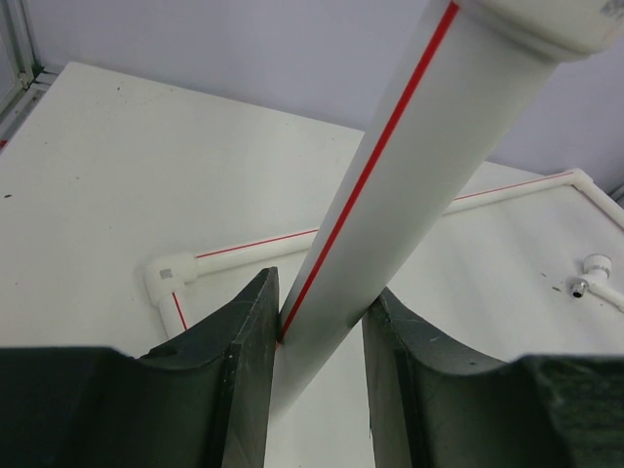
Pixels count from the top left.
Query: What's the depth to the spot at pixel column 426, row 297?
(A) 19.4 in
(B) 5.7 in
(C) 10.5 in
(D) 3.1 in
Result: A
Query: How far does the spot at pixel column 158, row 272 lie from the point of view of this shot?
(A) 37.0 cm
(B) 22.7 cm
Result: A
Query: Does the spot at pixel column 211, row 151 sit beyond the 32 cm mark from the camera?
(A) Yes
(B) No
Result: A
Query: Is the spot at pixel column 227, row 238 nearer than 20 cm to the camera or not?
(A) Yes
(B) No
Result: B
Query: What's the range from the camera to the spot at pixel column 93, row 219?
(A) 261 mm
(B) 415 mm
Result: B
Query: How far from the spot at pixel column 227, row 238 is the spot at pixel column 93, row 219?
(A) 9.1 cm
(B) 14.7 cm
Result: B
